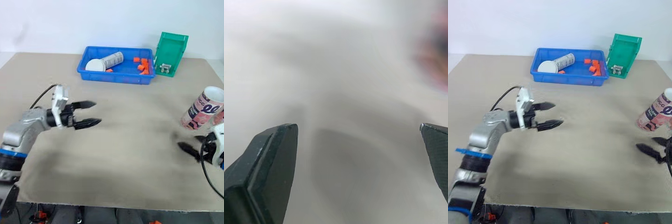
range to the spot at pixel 353,211 - 83 millimeters
direct distance the spot at pixel 393,149–the spot at pixel 322,108 - 48 millimeters
est. distance the spot at pixel 353,211 to the spot at pixel 419,109 - 67 millimeters
the spot at pixel 433,178 ↔ the spot at pixel 423,140 distance - 20 millimeters
